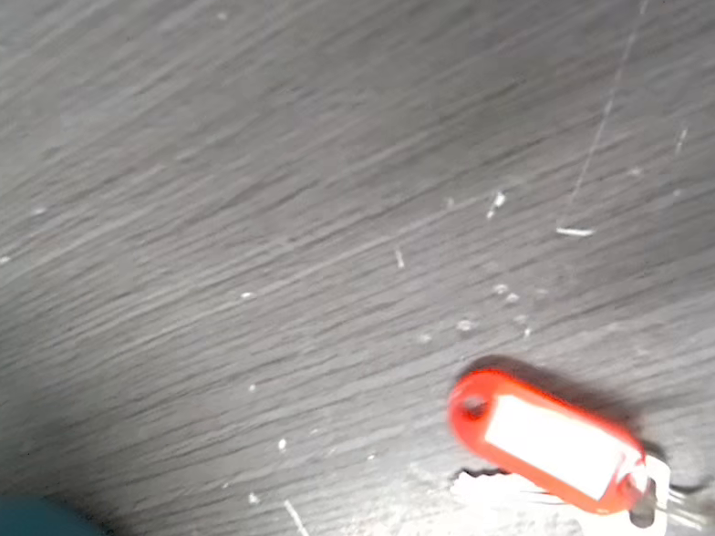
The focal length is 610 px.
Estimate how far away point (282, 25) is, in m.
0.140
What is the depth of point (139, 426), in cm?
19.1
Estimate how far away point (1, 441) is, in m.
0.212
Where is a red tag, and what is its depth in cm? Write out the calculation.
Pixel: (540, 438)
Endpoints: (451, 397), (645, 488)
Span in the image = sqrt((645 - 451)**2 + (488 - 397)**2) = 214 px
Actual span ~ 5.1 cm
Distance = focal length * actual span / span in the image = 610 * 5.1 / 214 = 14.5 cm
